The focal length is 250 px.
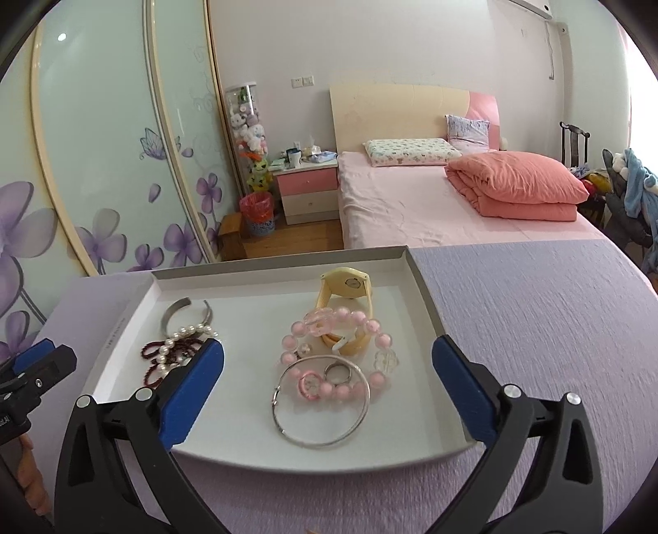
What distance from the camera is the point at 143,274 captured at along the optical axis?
1.136ft

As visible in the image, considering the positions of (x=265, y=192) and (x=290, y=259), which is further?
(x=265, y=192)

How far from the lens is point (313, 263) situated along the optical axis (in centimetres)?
27.5

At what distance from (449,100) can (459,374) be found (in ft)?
7.450

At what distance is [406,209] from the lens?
3.466ft

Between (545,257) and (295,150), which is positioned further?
(295,150)

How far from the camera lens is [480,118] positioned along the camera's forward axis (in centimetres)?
161.9

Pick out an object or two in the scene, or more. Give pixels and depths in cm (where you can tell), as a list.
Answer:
- tray [136,321]: 23.9 cm
- silver bangle [321,401]
- pink beads [337,349]: 18.4 cm

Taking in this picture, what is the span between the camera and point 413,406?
157mm

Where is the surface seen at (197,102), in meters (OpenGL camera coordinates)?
(-0.912, 1.147, -1.319)

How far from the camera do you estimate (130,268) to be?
0.855 meters

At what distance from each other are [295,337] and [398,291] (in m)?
0.118

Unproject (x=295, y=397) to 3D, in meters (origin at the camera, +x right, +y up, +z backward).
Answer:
(-0.025, -0.101, -0.176)

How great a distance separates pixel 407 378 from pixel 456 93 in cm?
228.5

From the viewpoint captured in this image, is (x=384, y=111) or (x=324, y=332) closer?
(x=324, y=332)

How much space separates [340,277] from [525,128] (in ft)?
9.149

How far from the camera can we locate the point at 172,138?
3.525 feet

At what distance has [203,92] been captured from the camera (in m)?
1.374
